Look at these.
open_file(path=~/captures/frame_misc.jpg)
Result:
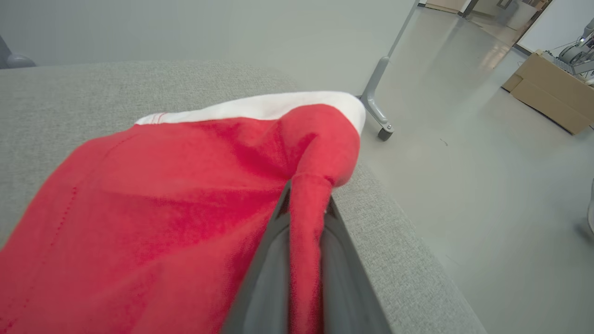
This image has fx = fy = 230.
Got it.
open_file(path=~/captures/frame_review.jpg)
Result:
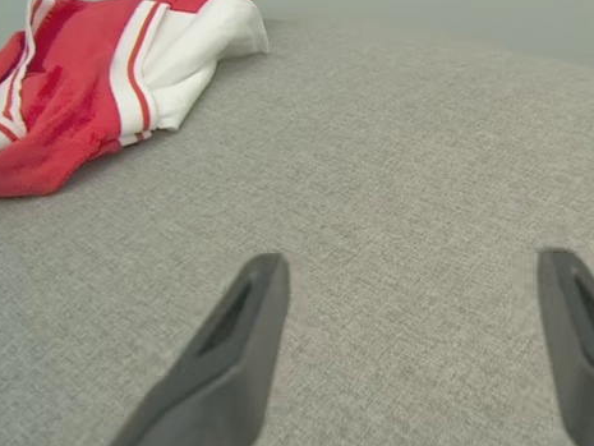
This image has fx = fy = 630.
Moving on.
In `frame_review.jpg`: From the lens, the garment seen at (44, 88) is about 35.7 cm away.
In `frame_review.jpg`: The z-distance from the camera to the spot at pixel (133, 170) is 33.1 cm.
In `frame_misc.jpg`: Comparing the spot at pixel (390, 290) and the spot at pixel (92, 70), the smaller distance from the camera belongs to the spot at pixel (390, 290).
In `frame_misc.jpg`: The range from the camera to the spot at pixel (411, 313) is 15.3 cm.
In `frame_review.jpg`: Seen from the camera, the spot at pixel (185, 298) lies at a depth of 24.8 cm.
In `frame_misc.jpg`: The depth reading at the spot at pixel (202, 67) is 28.9 cm.
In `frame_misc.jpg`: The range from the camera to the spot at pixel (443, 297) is 16.6 cm.
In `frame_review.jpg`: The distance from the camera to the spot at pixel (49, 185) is 32.2 cm.
